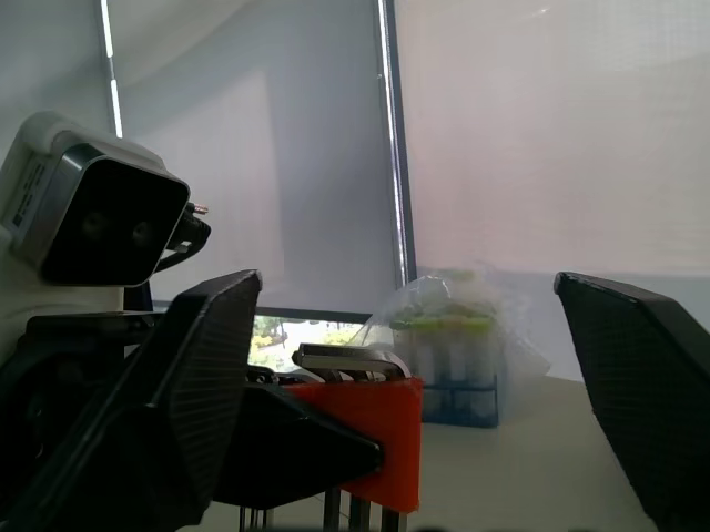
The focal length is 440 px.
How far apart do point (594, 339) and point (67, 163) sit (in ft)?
0.447

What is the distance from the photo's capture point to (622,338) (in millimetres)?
78

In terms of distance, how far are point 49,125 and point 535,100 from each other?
2.509ft

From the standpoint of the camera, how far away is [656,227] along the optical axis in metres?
0.648

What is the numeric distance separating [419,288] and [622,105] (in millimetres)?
414

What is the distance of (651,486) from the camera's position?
0.240 ft

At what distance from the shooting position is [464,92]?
0.810 metres

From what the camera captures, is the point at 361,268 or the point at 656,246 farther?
the point at 361,268

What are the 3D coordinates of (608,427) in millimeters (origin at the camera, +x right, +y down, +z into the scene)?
(51, 32, 85)

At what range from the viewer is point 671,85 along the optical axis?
24.16 inches

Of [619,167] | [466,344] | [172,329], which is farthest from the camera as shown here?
[619,167]

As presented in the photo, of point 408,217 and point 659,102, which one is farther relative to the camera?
point 408,217

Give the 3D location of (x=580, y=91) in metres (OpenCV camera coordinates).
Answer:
(0.364, -0.276, 0.685)

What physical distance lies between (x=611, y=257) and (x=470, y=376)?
36.4 centimetres

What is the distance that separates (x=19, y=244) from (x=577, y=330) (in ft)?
0.484

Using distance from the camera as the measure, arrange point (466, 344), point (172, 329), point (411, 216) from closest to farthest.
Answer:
point (172, 329), point (466, 344), point (411, 216)

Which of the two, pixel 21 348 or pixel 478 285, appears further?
pixel 478 285

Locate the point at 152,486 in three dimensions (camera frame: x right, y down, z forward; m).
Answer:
(-0.029, 0.032, 0.062)

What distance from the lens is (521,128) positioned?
75.1cm

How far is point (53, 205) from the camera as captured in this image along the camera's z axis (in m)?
0.118

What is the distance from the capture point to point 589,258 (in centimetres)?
71.6

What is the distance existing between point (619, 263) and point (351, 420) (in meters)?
0.721

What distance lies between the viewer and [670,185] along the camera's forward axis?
630mm
